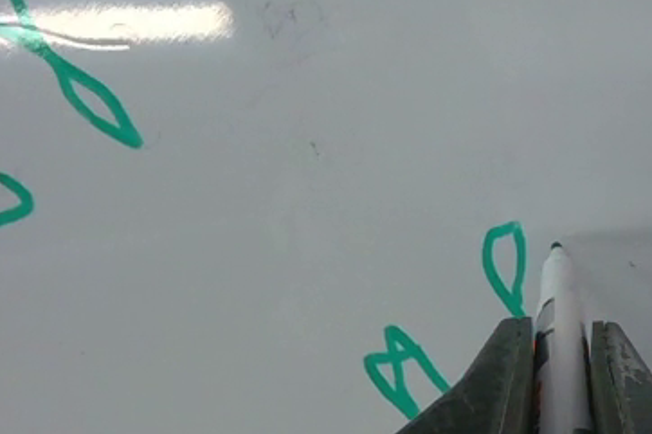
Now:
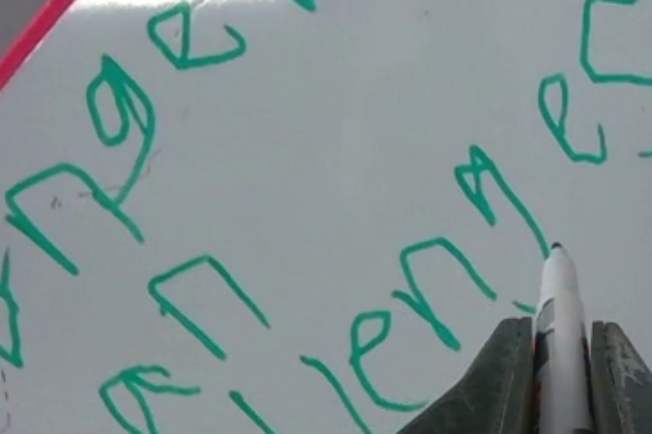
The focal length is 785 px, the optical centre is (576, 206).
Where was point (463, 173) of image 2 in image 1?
[374, 371]
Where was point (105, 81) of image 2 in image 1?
out of view
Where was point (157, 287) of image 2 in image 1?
out of view
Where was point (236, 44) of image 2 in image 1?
[17, 199]
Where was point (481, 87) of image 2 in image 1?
[399, 252]
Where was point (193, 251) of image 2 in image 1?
out of view
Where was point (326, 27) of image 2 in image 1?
[159, 174]
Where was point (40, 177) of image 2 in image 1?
out of view
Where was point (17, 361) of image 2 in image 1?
out of view
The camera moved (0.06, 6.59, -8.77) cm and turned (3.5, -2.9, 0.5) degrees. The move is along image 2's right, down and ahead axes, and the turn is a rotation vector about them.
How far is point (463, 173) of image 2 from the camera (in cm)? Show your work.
Match in image 1: (374, 371)
Lens distortion: small
With the camera's turn undone = (374, 371) rotated by (-3.5, 2.9, -0.5) degrees = (415, 421)
Disparity in y = 421 - 173 = 248 px
Pixels from centre = 421 - 206 = 215 px
Depth = (focal length · move down - pixels from centre · move ahead) / disparity = (785 · 6.59 - 215 · (-8.77)) / 248 = (5173.15 - (-1885.55)) / 248 = 7058.7 / 248 = 28.5 cm
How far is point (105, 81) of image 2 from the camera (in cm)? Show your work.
Match in image 1: out of view, so can't triangulate
Depth ≈ 26.2 cm
